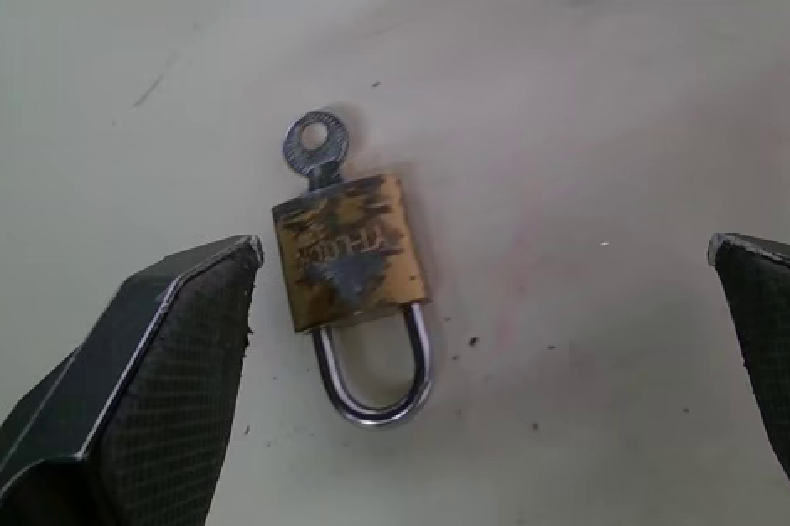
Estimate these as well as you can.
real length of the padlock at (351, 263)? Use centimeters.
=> Around 5.9 centimeters, longest side.
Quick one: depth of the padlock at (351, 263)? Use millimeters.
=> It's about 112 millimeters away.
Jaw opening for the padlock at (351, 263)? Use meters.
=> About 0.023 meters across.
